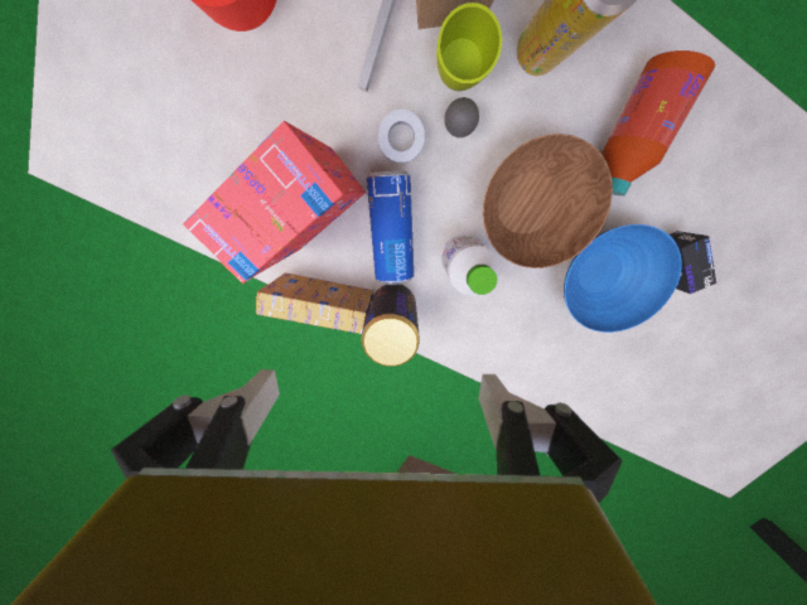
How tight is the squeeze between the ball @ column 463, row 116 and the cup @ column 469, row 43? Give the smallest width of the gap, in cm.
0.7
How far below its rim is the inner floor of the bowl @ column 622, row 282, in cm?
4.6
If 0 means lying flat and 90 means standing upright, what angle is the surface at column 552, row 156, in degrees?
58
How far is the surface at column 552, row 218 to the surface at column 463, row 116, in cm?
17.5
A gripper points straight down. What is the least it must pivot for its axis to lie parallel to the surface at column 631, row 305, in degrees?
43
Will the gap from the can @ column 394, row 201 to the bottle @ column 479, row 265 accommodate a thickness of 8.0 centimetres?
no
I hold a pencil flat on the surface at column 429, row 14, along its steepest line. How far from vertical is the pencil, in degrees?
0
